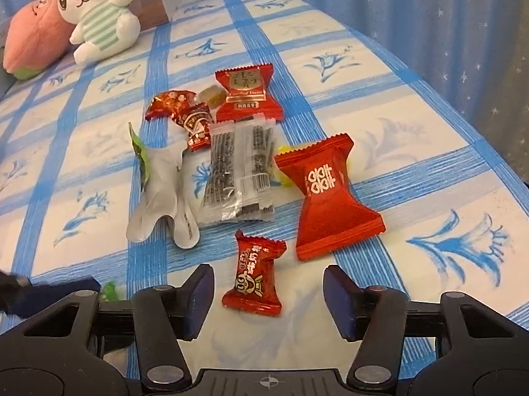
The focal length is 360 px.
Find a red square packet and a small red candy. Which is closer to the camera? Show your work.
Red square packet: pixel (246, 91), depth ≈ 27.3 cm
Small red candy: pixel (254, 275), depth ≈ 16.8 cm
Depths: 16.8 < 27.3
Closer: small red candy
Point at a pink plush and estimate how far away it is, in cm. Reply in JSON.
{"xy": [32, 38], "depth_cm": 47.4}
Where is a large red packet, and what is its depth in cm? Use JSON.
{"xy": [328, 192], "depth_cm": 18.2}
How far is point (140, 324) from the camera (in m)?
0.074
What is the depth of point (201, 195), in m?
0.239
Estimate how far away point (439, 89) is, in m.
0.877
